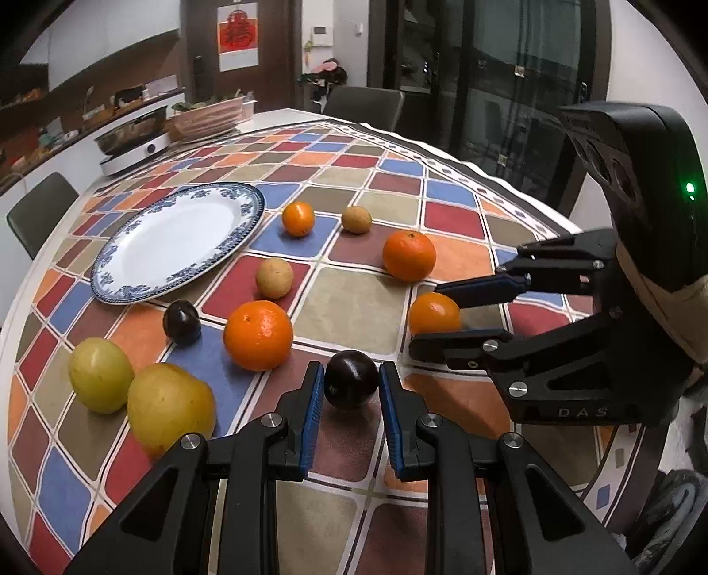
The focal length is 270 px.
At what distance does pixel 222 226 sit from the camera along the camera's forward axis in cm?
25.1

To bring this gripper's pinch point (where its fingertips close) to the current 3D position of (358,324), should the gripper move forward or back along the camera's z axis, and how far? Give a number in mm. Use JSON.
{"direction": "forward", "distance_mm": 44}

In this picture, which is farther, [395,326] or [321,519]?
[395,326]

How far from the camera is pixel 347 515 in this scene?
0.097 meters

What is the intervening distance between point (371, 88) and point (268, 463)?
0.940 metres

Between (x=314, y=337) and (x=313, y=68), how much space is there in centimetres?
242.6

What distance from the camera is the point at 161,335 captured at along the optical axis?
16.2 cm

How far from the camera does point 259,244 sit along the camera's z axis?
0.232 meters

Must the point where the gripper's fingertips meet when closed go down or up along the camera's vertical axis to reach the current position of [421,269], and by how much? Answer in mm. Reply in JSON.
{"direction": "up", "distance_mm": 57}

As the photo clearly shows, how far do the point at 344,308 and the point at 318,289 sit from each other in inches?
1.03

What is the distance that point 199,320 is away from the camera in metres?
0.160

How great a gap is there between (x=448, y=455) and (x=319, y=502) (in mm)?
77

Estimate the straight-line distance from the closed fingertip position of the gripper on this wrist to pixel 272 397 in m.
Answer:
0.047

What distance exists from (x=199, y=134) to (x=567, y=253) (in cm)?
85.1

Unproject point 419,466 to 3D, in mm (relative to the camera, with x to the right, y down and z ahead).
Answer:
(19, 47, 65)

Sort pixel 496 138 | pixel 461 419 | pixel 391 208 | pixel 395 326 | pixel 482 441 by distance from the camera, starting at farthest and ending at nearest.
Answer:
pixel 496 138
pixel 391 208
pixel 395 326
pixel 461 419
pixel 482 441

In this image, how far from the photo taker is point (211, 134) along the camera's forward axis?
60.1 cm

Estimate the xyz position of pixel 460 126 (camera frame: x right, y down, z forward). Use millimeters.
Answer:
(601, -959, 1184)

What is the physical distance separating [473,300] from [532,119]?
4.249ft

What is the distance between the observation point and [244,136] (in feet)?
1.916

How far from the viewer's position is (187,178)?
38.0 centimetres

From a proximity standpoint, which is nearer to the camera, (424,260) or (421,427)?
(421,427)

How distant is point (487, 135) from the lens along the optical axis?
107.2 cm

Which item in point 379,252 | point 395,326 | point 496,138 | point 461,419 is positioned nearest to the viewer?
point 461,419

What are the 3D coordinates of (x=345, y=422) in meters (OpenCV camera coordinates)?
(-0.003, 0.062, 0.130)

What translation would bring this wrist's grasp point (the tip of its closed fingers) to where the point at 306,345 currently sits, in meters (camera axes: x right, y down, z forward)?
(-0.027, -0.008, 0.032)

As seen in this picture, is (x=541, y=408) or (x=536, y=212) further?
(x=536, y=212)
